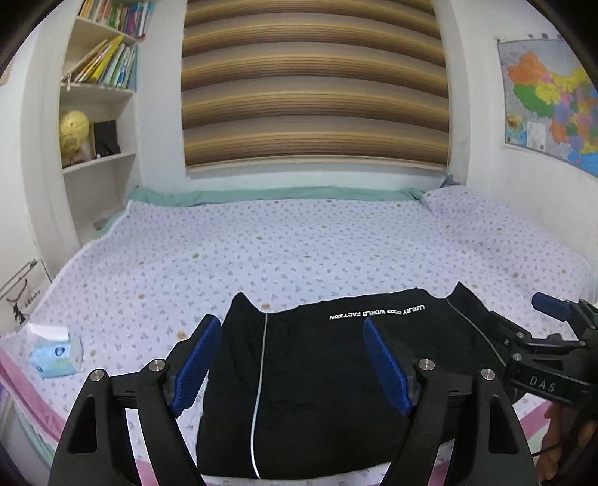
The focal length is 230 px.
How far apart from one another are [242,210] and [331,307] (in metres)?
0.602

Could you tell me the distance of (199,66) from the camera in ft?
2.362

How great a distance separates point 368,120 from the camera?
2.850 feet

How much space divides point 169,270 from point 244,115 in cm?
73.0

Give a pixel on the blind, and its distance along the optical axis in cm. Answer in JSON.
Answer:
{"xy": [314, 86], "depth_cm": 80.2}

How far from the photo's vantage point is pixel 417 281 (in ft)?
1.803

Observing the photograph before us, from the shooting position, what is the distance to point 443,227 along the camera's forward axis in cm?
75.7

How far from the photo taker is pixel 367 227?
0.791m

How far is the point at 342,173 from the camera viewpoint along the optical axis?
1.018 meters

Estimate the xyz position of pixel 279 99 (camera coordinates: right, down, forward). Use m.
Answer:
(-0.063, -0.671, 0.834)

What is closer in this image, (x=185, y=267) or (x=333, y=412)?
(x=333, y=412)

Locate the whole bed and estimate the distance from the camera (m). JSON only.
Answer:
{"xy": [299, 243], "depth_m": 0.710}

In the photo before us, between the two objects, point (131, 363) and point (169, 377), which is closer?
point (169, 377)

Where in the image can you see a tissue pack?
(56,353)

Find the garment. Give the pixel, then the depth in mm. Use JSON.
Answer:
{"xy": [321, 393], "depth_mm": 270}

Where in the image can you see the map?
(549,94)

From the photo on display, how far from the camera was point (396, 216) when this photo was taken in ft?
2.770

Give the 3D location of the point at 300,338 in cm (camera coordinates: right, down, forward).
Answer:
(1.1, 13.8, 36.7)

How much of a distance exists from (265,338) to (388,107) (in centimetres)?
104.4

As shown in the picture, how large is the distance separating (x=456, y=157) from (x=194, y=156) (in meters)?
1.280

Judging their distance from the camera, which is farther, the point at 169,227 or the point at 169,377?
the point at 169,227

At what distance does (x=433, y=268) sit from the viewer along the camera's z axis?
23.00 inches
